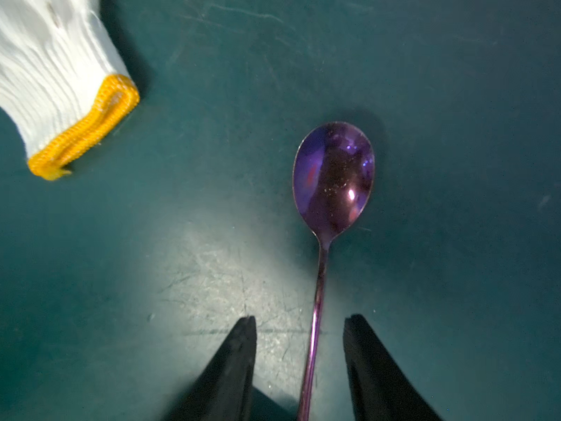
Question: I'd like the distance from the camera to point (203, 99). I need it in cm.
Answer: 13cm

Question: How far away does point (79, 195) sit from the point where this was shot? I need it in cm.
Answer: 15cm

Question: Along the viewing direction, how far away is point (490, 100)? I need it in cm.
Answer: 11cm

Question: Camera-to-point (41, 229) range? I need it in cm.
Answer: 15cm

